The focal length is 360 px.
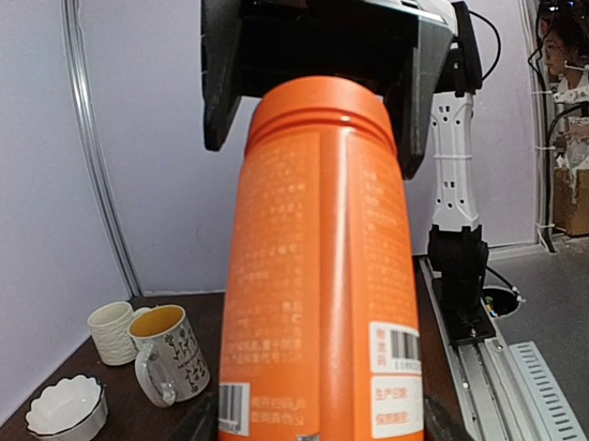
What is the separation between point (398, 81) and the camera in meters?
0.164

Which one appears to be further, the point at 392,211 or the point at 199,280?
the point at 199,280

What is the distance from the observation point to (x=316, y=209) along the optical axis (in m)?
0.082

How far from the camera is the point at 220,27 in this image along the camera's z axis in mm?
132

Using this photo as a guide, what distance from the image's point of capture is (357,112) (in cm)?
9.7

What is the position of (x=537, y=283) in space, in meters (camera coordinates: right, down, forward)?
(0.434, 0.111, 0.538)

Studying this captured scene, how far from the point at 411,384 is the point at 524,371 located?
42.0cm

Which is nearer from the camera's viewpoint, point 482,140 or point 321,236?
point 321,236

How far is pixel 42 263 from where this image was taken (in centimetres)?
62.6

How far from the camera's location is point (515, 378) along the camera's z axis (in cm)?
35.8

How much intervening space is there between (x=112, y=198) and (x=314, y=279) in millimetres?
920

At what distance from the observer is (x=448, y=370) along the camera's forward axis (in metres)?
0.414

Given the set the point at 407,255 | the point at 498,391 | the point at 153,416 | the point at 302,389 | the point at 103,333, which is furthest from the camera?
the point at 103,333

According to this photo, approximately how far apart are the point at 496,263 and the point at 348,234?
2.256 ft

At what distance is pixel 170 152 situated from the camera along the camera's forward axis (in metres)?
0.788

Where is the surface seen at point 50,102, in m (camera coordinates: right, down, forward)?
(-0.577, -0.279, 0.690)

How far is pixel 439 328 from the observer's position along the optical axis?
50.5 centimetres

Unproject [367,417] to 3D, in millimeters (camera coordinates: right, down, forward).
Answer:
(14, 39, 62)

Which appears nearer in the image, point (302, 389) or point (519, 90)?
point (302, 389)

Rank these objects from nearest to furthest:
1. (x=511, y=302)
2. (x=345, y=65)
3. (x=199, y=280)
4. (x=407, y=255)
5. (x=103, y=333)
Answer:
(x=407, y=255), (x=345, y=65), (x=511, y=302), (x=103, y=333), (x=199, y=280)

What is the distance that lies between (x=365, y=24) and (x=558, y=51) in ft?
2.124

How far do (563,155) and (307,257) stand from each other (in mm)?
827

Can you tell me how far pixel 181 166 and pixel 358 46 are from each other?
2.287 ft
